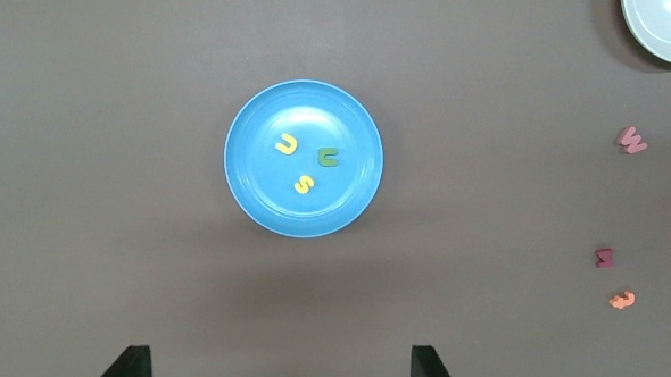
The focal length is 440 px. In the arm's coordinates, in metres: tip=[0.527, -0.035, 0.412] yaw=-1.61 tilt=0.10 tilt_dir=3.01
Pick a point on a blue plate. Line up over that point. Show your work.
Blue plate: at (303, 152)
Spot straight below the gripper: (305, 177)
Gap right in the picture ≈ -0.002 m
Gap up in the picture ≈ 0.031 m
Picture right, in the arm's axes = (cos(yaw), sin(yaw)) = (cos(-1.61), sin(-1.61)) = (-0.039, -0.999)
Picture up, in the arm's axes = (-sin(yaw), cos(yaw)) = (0.999, -0.039)
Move = gap right * picture right + gap up * picture up = -0.002 * (-0.039, -0.999) + 0.031 * (0.999, -0.039) = (0.031, 0.001) m
Goal = tip + move = (0.527, -0.035) + (0.031, 0.001) = (0.558, -0.034) m
Distance to move = sqrt(0.031^2 + 0.001^2) = 0.031 m
Lined up before moving (within 0.02 m)? 0.031 >= 0.02, so no
